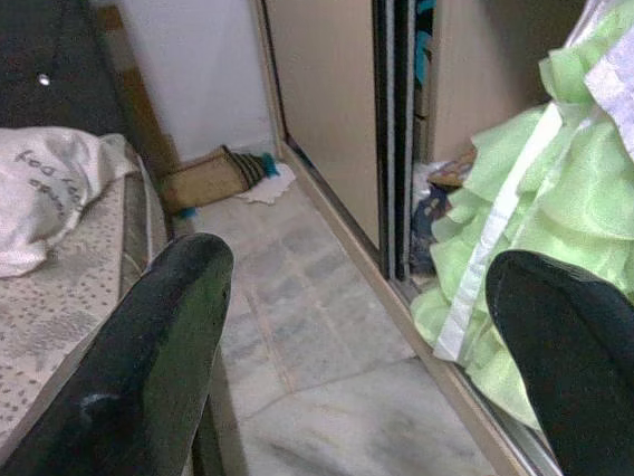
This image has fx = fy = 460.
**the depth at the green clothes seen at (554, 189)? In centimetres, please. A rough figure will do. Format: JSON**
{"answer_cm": 51}

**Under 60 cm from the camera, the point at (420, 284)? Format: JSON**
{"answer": false}

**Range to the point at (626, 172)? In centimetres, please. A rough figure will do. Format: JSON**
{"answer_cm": 45}

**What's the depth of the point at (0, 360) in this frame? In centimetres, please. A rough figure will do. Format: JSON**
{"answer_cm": 59}

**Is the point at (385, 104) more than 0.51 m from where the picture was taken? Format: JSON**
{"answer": true}

